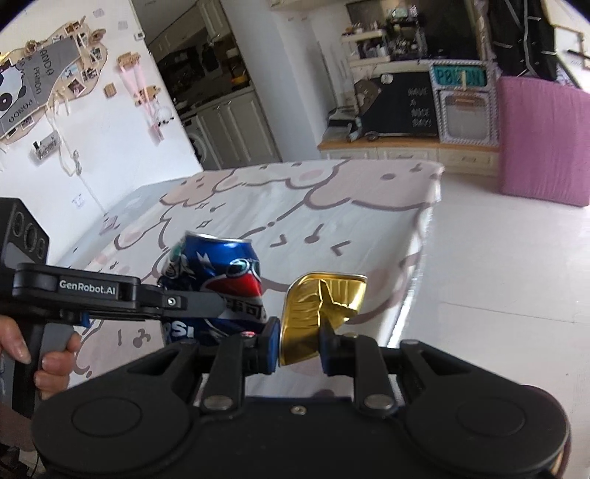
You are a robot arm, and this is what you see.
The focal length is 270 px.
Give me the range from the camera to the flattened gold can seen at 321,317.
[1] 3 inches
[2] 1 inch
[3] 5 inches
[3]

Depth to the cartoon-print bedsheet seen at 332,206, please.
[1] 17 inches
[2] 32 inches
[1]

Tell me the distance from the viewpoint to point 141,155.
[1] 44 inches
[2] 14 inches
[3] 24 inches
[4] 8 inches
[1]

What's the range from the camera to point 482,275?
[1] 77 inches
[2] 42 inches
[2]

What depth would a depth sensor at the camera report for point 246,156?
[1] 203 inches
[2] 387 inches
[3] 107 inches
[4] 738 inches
[3]

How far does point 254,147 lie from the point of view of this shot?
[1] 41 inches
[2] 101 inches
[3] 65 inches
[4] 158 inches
[2]

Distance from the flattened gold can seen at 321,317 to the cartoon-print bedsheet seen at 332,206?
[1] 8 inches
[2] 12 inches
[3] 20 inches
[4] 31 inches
[2]

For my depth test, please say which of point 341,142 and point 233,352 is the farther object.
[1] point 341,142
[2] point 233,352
[1]

